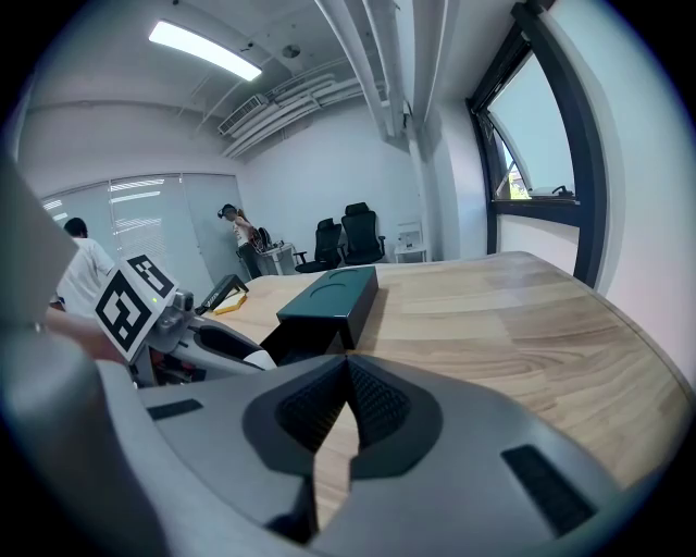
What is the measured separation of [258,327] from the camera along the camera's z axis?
0.394 metres

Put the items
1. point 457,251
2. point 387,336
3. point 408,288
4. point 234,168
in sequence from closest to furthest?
point 387,336 < point 408,288 < point 457,251 < point 234,168

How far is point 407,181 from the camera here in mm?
2092

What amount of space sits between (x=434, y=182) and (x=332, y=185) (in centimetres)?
149.4

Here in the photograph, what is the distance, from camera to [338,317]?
9.64 inches

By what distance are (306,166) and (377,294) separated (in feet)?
9.098

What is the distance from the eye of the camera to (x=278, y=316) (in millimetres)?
298

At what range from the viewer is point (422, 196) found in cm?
170.0

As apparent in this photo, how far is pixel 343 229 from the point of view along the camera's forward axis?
100.02 inches

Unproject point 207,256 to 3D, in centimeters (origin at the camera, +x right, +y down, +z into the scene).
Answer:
(-228.2, -30.7, 216.8)

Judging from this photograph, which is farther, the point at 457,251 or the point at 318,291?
the point at 457,251

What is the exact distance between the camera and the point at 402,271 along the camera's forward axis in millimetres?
557

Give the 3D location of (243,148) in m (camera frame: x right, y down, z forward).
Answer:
(-1.837, -2.211, 2.148)

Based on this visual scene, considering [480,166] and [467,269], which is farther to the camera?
[480,166]

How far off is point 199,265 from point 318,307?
2893 millimetres

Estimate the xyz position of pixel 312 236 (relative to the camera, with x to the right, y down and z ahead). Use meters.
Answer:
(-0.626, -0.676, 2.796)

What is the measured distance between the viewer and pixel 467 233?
118.2 cm

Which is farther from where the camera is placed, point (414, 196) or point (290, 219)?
point (290, 219)

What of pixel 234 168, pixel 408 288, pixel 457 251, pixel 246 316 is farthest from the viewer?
pixel 234 168

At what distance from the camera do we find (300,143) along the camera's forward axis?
2.246 m

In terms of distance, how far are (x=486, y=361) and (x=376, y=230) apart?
2.454 meters

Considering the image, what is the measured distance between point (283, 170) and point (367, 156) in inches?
57.80

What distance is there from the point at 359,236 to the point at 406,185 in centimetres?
101.8
